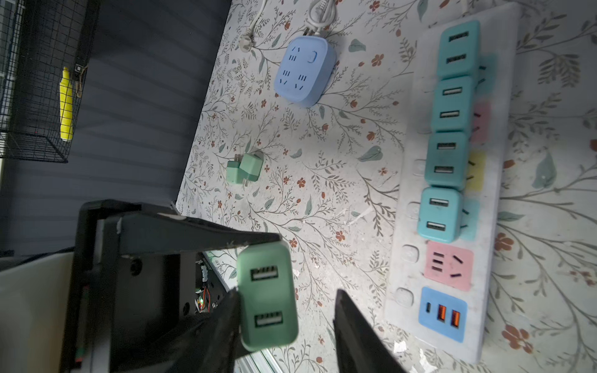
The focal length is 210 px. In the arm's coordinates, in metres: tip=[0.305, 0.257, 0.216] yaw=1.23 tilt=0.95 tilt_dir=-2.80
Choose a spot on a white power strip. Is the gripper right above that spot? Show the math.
White power strip: at (407, 281)
Where the gripper would land: (285, 301)
Gap right in the image ≈ 0.011 m
Gap up in the image ≈ -0.019 m (measured in the arm's xy plane; from this camera angle, the point appears above the landing spot)
Image right, in the arm's axes = (cos(yaw), sin(yaw)) = (cos(1.23), sin(1.23)) = (0.334, 0.942)
Image up, in the arm's axes = (-sin(yaw), cos(yaw)) = (-0.942, 0.334)
Move = gap right · image right + gap up · image up = 0.011 · (0.334, 0.942) + (-0.019) · (-0.942, 0.334) = (0.022, 0.004) m
New position = tip + move = (0.305, 0.257) + (0.022, 0.004) = (0.327, 0.261) m
Distance to move = √(0.022² + 0.004²) = 0.022 m
Lined up (within 0.02 m)? 0.022 ≥ 0.02, so no
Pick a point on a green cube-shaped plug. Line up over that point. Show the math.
Green cube-shaped plug: at (264, 264)
Where the gripper would land: (285, 301)
Gap right in the image ≈ -0.005 m
Gap up in the image ≈ 0.015 m
Image right, in the arm's axes = (cos(yaw), sin(yaw)) = (cos(1.23), sin(1.23)) = (0.334, 0.942)
Image up, in the arm's axes = (-sin(yaw), cos(yaw)) = (-0.942, 0.334)
Move = gap right · image right + gap up · image up = -0.005 · (0.334, 0.942) + 0.015 · (-0.942, 0.334) = (-0.016, 0.000) m
New position = tip + move = (0.305, 0.257) + (-0.016, 0.000) = (0.289, 0.257) m
Distance to move = √((-0.016)² + 0.000²) = 0.016 m
Lined up before moving (within 0.02 m)? 0.016 < 0.02, so yes
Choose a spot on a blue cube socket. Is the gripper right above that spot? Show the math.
Blue cube socket: at (440, 210)
Where the gripper would land: (285, 301)
Gap right in the image ≈ 0.051 m
Gap up in the image ≈ 0.044 m
Image right, in the arm's axes = (cos(yaw), sin(yaw)) = (cos(1.23), sin(1.23)) = (0.334, 0.942)
Image up, in the arm's axes = (-sin(yaw), cos(yaw)) = (-0.942, 0.334)
Move = gap right · image right + gap up · image up = 0.051 · (0.334, 0.942) + 0.044 · (-0.942, 0.334) = (-0.024, 0.063) m
New position = tip + move = (0.305, 0.257) + (-0.024, 0.063) = (0.281, 0.320) m
Distance to move = √((-0.024)² + 0.063²) = 0.067 m
Lined up (within 0.02 m)? 0.067 ≥ 0.02, so no
